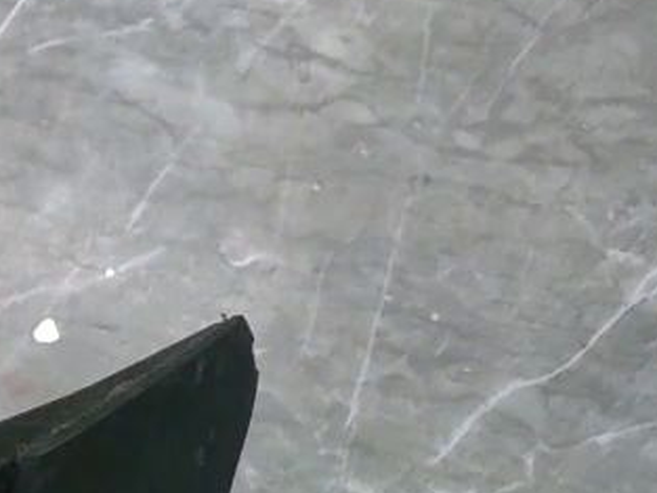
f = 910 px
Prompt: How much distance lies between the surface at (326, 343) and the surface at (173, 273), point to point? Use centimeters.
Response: That's roughly 6 centimeters.

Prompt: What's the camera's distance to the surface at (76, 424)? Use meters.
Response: Its depth is about 0.11 meters.

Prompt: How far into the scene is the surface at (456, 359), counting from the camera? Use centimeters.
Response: The depth is 33 centimeters.

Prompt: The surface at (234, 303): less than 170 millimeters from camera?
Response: no

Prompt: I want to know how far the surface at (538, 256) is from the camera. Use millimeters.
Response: Its depth is about 314 millimeters.

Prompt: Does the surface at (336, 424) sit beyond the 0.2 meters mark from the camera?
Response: yes

